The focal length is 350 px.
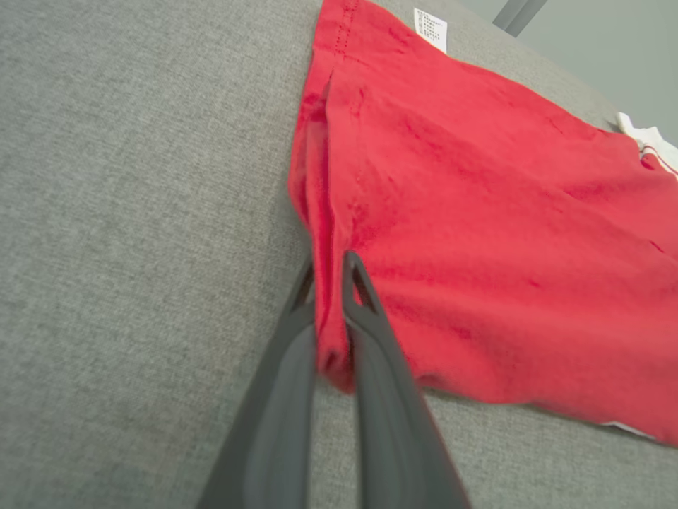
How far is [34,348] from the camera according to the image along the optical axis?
0.081 m

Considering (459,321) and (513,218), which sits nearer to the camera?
(459,321)

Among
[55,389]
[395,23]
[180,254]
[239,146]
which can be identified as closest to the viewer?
[55,389]

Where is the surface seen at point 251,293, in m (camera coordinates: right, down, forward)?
(-0.027, 0.012, 0.107)

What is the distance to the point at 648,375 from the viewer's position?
15.2 cm

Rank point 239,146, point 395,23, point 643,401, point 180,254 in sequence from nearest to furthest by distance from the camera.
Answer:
point 180,254 < point 239,146 < point 643,401 < point 395,23

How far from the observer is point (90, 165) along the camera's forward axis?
0.335ft

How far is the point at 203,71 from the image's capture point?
0.134 m

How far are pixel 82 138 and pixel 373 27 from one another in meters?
0.153

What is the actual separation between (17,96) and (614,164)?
0.974 ft

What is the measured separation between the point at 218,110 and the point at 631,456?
0.713 feet

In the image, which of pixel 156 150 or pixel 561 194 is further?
pixel 561 194

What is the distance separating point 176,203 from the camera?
10.8 centimetres

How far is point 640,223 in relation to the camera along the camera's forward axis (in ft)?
0.669

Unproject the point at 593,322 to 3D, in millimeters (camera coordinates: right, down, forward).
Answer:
(112, 30, 154)

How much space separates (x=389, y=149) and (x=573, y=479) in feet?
0.469

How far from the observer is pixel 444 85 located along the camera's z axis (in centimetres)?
18.8

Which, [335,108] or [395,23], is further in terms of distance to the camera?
[395,23]

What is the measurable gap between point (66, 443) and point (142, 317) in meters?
0.033

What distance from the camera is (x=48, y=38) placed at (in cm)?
11.3

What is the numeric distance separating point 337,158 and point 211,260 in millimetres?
55

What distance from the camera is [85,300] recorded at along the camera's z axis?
3.50 inches

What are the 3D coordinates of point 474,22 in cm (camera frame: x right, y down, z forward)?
(10.1, -17.1, 24.7)
